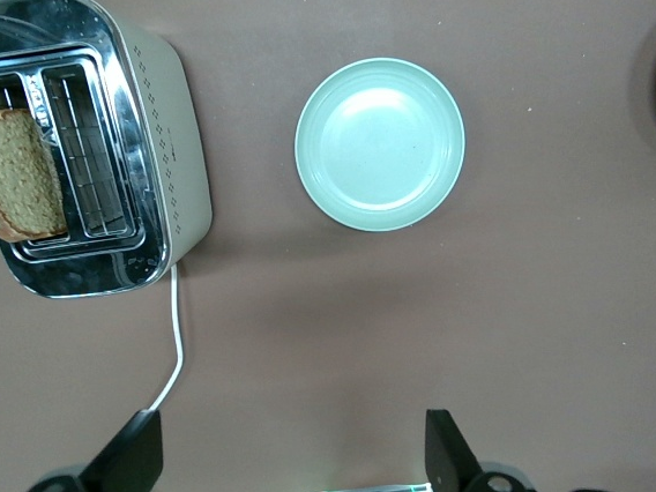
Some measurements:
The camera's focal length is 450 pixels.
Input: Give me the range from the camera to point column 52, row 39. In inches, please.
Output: 13.5
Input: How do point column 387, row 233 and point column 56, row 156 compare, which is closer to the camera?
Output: point column 56, row 156
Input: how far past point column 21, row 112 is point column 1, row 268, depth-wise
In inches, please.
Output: 8.4
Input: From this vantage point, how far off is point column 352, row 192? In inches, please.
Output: 21.8
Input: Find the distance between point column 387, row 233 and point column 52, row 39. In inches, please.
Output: 15.7
